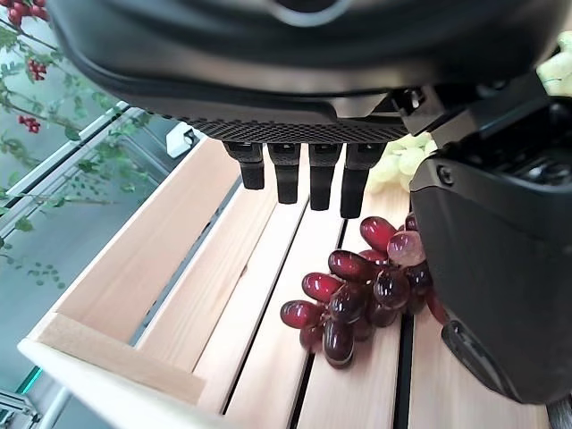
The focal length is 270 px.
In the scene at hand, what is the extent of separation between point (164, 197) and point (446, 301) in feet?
0.873

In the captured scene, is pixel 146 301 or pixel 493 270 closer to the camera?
pixel 493 270

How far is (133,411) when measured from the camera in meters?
0.096

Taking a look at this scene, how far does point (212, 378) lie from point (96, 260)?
141 millimetres

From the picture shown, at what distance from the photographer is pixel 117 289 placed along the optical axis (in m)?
0.238

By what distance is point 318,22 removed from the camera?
0.044 m

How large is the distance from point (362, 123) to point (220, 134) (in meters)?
0.044

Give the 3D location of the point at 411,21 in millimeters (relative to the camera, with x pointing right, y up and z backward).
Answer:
(18, 32, -44)

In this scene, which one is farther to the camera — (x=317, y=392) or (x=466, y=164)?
(x=317, y=392)

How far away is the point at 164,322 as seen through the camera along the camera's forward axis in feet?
0.838

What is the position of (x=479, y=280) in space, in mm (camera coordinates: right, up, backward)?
(46, -14, -70)

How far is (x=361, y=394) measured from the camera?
17.2 cm

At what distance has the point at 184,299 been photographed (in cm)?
27.0

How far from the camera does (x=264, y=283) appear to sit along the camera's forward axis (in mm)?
276

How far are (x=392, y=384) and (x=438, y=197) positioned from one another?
0.144 metres

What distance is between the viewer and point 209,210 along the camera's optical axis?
1.010 ft

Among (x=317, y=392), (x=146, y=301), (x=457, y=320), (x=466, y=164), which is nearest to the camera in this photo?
(x=466, y=164)

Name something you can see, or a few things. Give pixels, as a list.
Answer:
- red grapes (357, 294)
